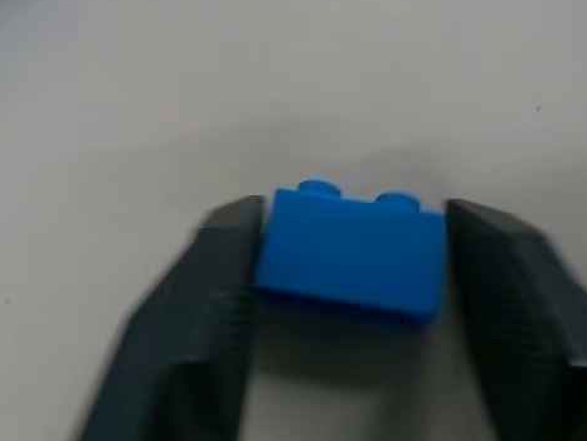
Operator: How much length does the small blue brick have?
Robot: 3.2 cm
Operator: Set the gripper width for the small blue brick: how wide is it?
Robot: 2.0 cm
